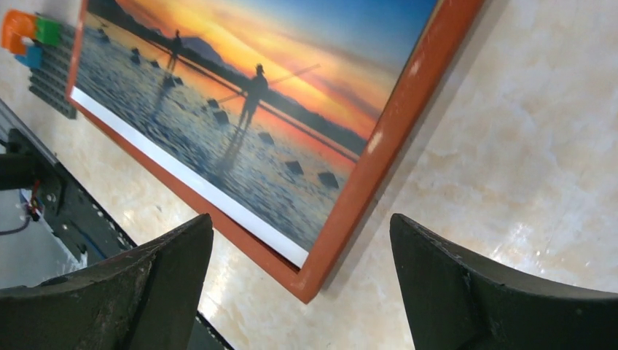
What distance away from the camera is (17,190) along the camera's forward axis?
0.600 meters

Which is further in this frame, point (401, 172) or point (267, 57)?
point (267, 57)

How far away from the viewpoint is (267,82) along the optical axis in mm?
294

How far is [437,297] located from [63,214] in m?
0.622

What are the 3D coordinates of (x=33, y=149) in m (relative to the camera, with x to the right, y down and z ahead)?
(-0.488, -0.050, 0.549)

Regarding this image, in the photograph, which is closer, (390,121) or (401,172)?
(390,121)

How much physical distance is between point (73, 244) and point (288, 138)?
0.456m

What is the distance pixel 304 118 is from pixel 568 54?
18.8 centimetres

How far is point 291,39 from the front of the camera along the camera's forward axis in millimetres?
277

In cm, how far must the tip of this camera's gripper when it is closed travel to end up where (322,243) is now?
12.1

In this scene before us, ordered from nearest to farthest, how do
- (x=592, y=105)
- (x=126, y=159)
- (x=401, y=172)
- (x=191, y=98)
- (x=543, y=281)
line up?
(x=543, y=281) → (x=592, y=105) → (x=401, y=172) → (x=191, y=98) → (x=126, y=159)

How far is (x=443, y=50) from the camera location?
0.209 metres

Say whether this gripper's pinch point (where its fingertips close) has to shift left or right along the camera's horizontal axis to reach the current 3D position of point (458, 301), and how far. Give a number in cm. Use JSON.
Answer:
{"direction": "right", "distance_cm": 4.3}

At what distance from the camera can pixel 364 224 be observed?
0.270 meters

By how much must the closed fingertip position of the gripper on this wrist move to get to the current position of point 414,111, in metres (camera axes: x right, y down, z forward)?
(0.077, -0.066, 0.069)

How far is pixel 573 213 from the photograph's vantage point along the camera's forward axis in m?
0.199

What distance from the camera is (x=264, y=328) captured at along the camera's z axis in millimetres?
338

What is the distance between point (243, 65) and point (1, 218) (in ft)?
2.320

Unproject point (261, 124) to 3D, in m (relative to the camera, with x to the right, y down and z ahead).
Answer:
(-0.045, -0.051, 0.303)

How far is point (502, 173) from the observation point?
0.707 ft

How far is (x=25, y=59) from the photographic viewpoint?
0.479m

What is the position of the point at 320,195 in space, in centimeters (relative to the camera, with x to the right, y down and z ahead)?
(1.0, 1.6, 28.2)

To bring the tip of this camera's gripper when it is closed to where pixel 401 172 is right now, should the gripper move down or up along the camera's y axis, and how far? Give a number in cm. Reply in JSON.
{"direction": "up", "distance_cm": 2.4}

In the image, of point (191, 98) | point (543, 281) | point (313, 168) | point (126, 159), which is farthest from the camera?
point (126, 159)

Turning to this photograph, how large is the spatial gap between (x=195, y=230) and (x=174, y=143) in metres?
0.255

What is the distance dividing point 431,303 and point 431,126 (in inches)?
6.45

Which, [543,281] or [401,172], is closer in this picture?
[543,281]
